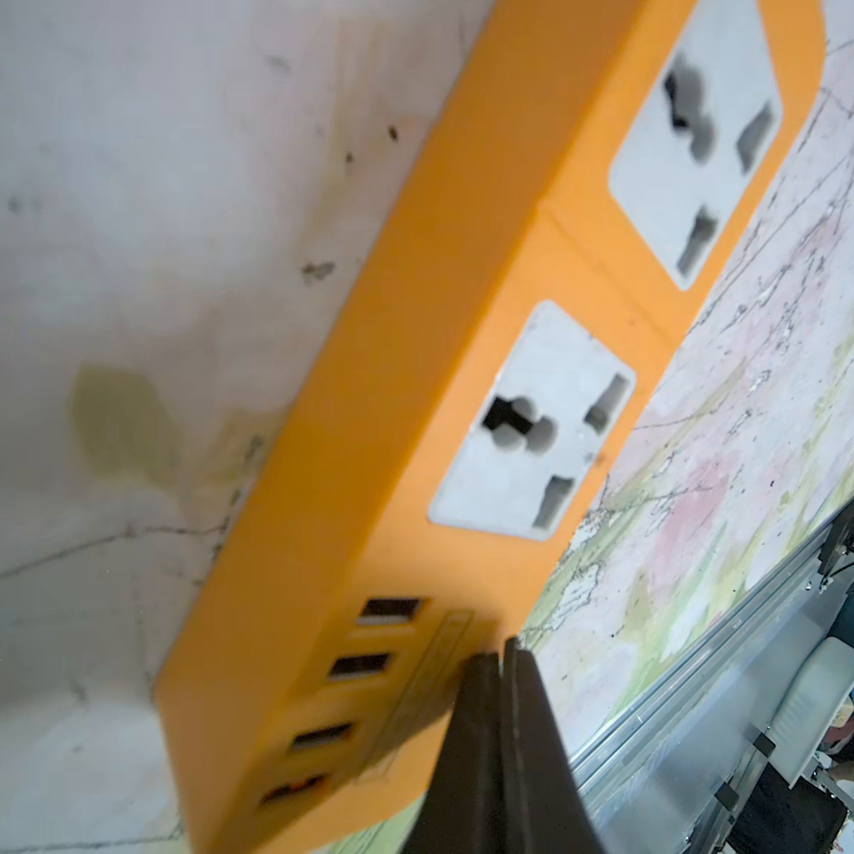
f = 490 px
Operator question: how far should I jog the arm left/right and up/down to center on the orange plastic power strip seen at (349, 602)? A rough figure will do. Move the gripper 0.02m left and 0.04m up.
